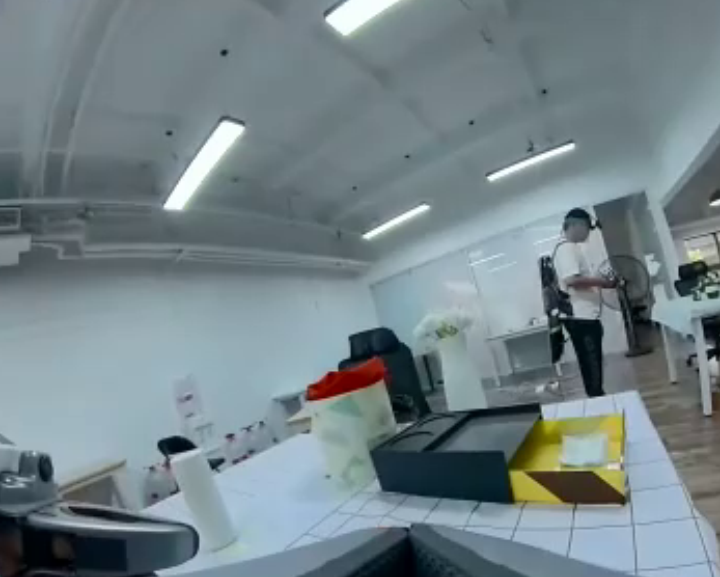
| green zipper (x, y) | no green zipper in view |
